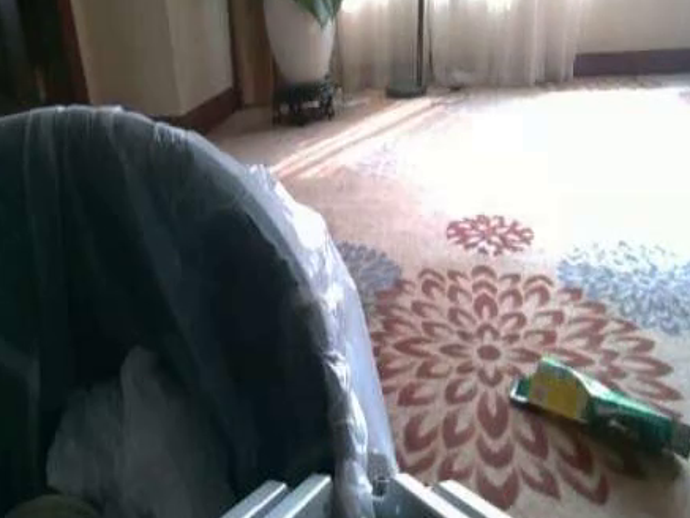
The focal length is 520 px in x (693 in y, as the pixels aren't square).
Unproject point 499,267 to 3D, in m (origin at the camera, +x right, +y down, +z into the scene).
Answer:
(0.347, 0.016, 1.175)

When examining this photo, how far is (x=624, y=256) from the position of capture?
46.58 inches

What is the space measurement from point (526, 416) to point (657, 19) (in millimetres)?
2576

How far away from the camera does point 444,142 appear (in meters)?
2.024

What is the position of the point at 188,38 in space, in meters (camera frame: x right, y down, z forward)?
(-0.702, -0.736, 2.312)

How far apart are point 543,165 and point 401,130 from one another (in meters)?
0.667

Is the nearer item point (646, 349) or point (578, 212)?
point (646, 349)

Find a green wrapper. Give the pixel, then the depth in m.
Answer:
[602, 409], 0.730 m

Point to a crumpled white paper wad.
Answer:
(139, 442)

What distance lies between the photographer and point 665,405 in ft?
2.588

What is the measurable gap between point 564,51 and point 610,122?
0.787 meters

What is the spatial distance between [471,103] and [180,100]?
4.424ft

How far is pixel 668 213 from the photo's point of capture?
4.449 feet

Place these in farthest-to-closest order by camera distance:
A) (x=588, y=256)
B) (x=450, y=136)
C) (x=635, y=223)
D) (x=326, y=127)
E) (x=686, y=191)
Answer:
(x=326, y=127) > (x=450, y=136) > (x=686, y=191) > (x=635, y=223) > (x=588, y=256)

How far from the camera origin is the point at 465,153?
1.879 meters

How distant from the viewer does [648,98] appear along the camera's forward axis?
2342mm

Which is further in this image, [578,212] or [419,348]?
[578,212]

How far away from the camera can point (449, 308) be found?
104.9cm

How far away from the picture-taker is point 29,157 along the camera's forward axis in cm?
18.8
